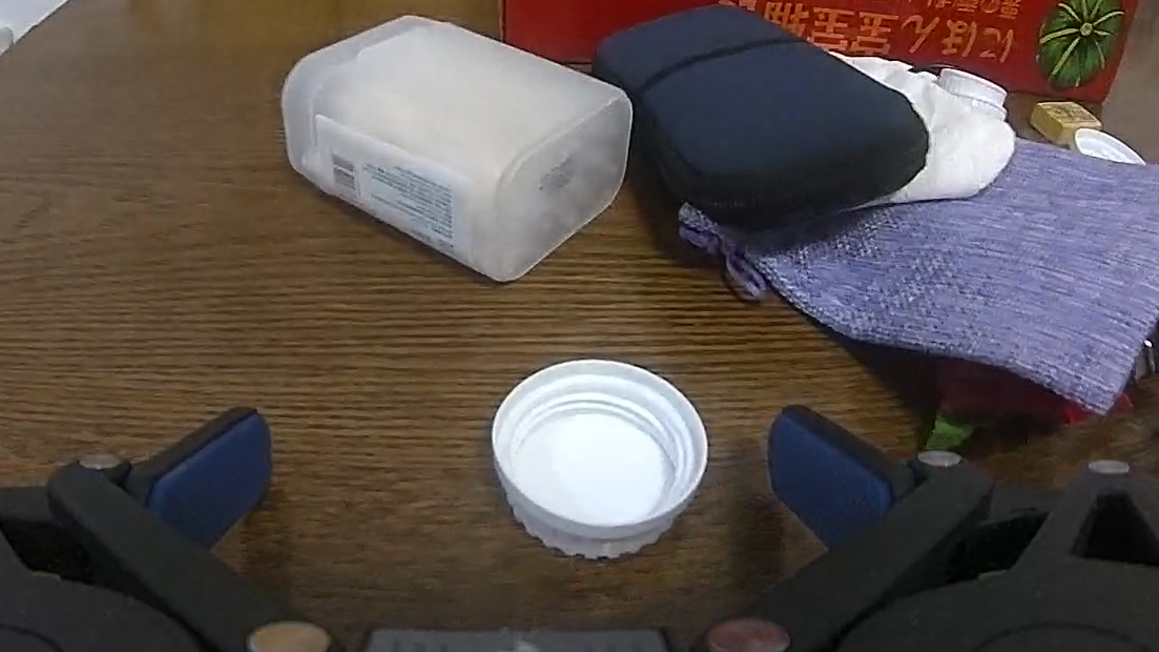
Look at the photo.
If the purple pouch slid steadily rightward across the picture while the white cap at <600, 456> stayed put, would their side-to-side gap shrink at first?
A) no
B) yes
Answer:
A
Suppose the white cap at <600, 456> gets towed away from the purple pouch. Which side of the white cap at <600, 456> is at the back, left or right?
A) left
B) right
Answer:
B
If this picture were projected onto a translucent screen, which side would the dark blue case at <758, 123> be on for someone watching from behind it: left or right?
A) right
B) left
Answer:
B
